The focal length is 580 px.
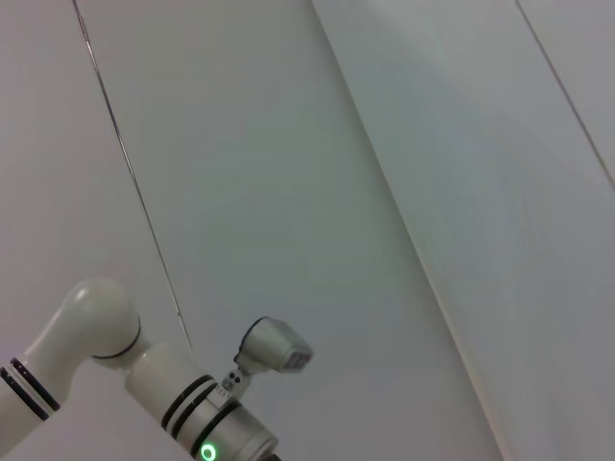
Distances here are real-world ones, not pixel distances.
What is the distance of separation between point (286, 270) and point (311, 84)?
1.032 ft

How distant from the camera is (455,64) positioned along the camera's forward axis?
0.75m

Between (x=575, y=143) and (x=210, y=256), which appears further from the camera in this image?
(x=210, y=256)

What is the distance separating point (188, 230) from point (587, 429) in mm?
592

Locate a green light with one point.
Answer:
(207, 449)

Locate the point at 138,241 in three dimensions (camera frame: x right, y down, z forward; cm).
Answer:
(-25.1, 1.4, 83.6)

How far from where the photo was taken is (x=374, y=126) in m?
0.93

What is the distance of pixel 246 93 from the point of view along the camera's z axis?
3.057ft

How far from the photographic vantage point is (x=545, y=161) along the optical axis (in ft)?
2.19

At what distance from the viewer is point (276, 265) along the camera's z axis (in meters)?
0.88

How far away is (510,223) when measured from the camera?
0.74 metres

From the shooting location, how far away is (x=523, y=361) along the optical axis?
0.79 m

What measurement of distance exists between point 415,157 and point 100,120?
18.45 inches

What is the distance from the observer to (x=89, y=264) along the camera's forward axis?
2.666ft

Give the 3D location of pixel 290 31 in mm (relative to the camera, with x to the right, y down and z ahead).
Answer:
(-39, -336, 978)

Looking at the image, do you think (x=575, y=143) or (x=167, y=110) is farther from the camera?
(x=167, y=110)

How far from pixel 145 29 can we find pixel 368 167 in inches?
16.27

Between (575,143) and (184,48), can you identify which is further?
(184,48)
